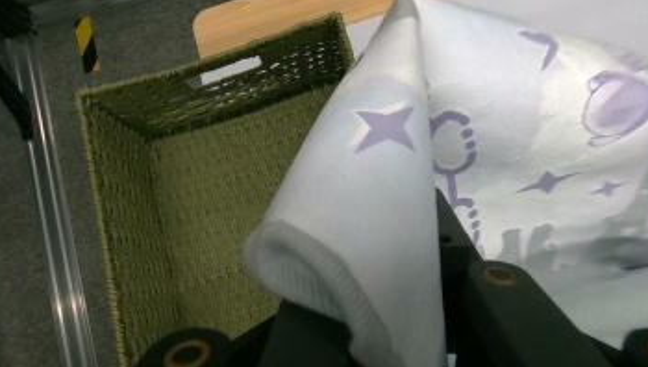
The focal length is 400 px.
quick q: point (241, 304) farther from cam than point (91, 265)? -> No
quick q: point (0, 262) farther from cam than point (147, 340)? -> Yes
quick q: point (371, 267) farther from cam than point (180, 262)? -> No
